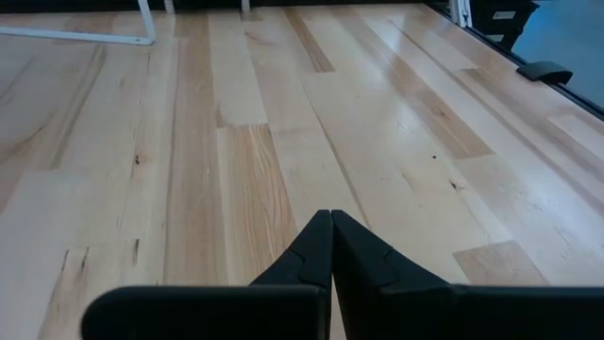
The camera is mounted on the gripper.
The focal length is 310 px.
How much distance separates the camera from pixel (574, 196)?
8.7 in
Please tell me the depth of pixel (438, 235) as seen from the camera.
7.6 in
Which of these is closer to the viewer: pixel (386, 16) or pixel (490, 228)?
pixel (490, 228)
